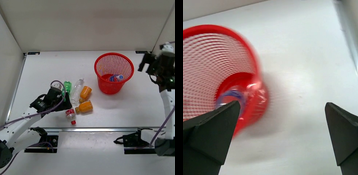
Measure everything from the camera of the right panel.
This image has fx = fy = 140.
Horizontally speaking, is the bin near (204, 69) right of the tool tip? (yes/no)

No

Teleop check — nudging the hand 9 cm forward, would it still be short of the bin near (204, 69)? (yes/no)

Yes

